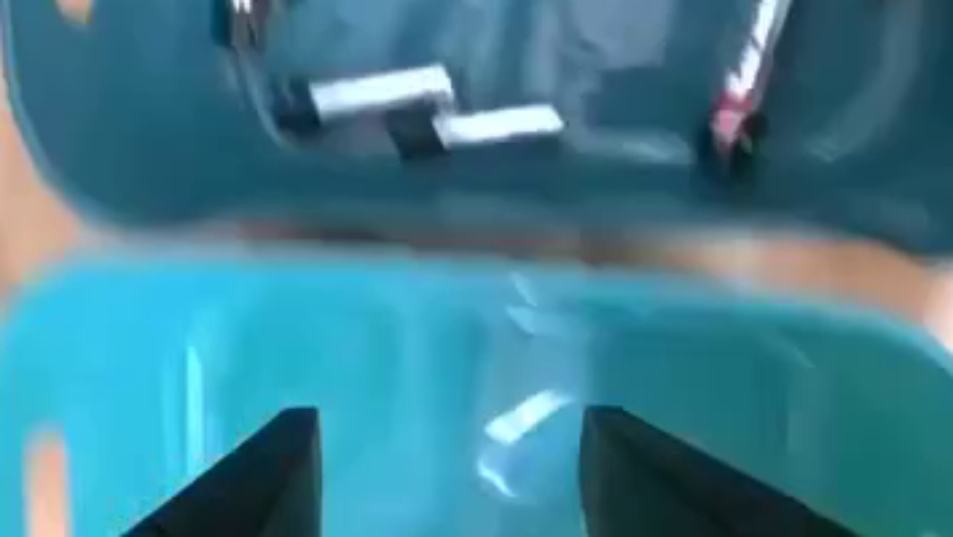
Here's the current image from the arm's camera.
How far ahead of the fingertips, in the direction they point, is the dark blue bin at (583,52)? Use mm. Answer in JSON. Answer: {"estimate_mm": 137}
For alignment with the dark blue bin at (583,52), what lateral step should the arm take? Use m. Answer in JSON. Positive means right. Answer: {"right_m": 0.042}
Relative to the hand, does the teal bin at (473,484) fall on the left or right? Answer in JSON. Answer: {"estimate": "right"}
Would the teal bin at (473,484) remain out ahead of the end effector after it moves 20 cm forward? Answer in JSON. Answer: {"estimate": false}
